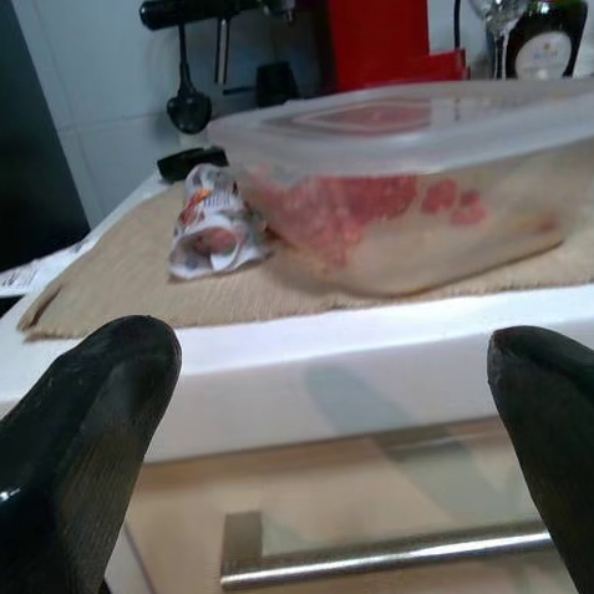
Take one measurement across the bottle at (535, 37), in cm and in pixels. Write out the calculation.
Actual size ~ 8.0 cm
Opposite edges: (509, 37), (580, 37)
Size in the image = 580 - 509 = 71 px
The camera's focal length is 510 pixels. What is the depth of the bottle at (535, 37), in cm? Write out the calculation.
Distance = focal length * actual size / size in the image = 510 * 8.0 / 71 = 57.5 cm
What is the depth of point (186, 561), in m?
0.212
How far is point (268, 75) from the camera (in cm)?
59.8
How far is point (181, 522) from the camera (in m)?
0.200
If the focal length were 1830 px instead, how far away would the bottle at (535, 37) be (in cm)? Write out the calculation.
Distance = focal length * actual size / size in the image = 1830 * 8.0 / 71 = 206.2 cm
